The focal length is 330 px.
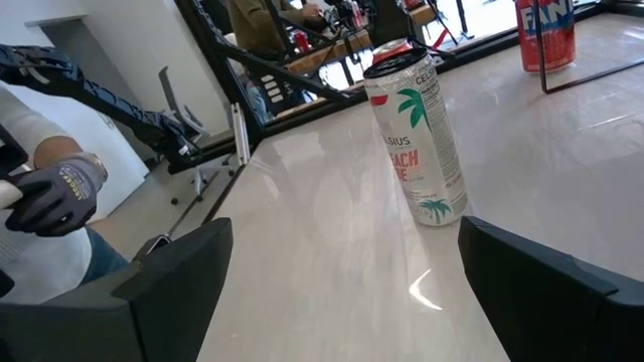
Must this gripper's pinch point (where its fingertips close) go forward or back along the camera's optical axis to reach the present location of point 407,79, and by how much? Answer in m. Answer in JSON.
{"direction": "forward", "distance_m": 0.138}

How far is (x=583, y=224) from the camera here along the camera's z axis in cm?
26.5

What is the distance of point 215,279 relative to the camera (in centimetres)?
9.4

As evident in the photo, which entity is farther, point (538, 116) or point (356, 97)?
point (356, 97)

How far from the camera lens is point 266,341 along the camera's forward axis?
0.301 metres

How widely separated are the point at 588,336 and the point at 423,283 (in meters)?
0.233

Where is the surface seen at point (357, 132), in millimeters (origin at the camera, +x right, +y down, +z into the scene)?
(69, -93, 621)

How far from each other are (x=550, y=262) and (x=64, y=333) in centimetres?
9.1

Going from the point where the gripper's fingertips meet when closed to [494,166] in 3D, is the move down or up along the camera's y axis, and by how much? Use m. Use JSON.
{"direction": "up", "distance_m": 0.036}

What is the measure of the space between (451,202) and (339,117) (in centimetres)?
46.4

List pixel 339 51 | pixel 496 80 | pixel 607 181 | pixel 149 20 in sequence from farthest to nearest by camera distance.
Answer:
1. pixel 149 20
2. pixel 339 51
3. pixel 496 80
4. pixel 607 181

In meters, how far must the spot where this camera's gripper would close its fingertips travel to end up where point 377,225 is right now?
0.269

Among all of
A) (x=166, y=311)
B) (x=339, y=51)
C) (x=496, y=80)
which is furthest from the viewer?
(x=339, y=51)

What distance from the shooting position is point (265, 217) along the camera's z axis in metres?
0.496

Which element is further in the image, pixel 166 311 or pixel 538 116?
pixel 538 116

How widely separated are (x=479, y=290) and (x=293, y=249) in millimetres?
321

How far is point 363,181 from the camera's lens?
46.4 centimetres

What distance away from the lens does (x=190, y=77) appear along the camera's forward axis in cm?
370.0

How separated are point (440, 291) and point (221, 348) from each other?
0.213 meters

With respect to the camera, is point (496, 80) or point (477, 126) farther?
point (496, 80)

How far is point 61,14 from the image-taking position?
129.16 inches

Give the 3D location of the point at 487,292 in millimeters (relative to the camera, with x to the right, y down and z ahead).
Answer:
(47, 31, 91)

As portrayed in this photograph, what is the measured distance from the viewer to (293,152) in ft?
2.206

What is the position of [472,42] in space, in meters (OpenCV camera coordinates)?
(0.328, -0.301, 0.704)

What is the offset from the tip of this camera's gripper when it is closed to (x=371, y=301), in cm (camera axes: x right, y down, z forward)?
(3.4, 8.8, 18.0)

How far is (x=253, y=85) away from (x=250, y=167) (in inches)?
9.15

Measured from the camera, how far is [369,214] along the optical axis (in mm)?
395
